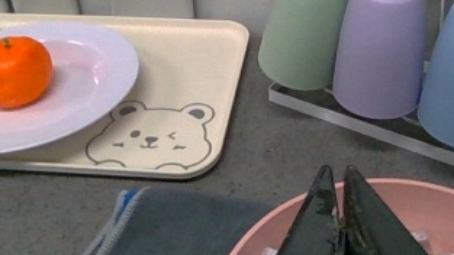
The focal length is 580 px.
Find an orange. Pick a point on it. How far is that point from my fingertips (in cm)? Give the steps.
Where the fingertips would meet: pixel (321, 180), depth ≈ 10.0 cm
Orange: pixel (12, 65), depth ≈ 55.4 cm
Ahead = object depth − fingertip depth = 55.4 − 10.0 = 45.4 cm
Right of the fingertips ≈ -26.2 cm
Down from the fingertips ≈ -0.8 cm
Straight-line distance = √(ahead² + right² + down²) = √(45.4² + (-26.2)² + (-0.8)²) = 52.4 cm
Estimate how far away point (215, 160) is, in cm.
50.6
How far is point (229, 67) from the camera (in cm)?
65.0
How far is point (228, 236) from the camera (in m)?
0.42
